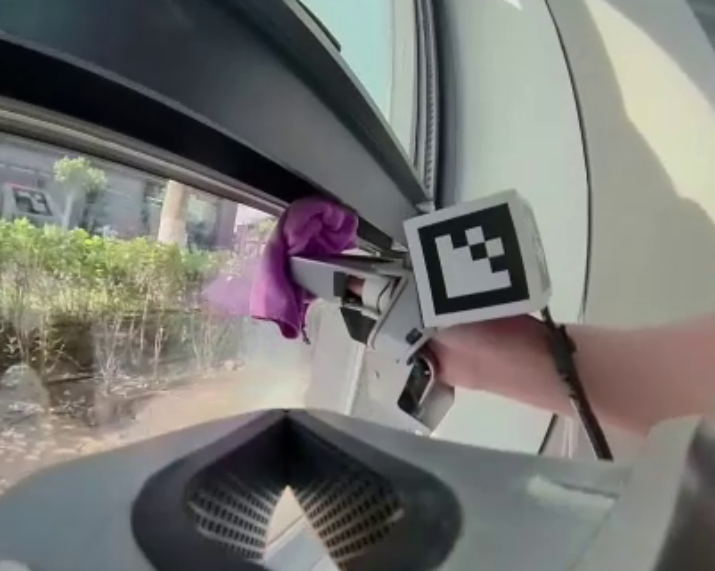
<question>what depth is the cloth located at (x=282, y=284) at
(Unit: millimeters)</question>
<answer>The depth is 252 millimeters.</answer>
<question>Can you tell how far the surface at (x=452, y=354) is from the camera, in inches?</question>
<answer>It's about 8.3 inches away.</answer>
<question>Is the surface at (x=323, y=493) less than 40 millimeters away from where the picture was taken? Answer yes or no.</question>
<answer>no</answer>
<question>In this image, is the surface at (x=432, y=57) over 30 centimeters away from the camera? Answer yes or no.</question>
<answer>yes</answer>
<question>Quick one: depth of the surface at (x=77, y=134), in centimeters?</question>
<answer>Its depth is about 9.8 centimeters.</answer>
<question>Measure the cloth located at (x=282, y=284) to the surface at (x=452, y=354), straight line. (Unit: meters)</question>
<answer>They're about 0.160 meters apart.</answer>
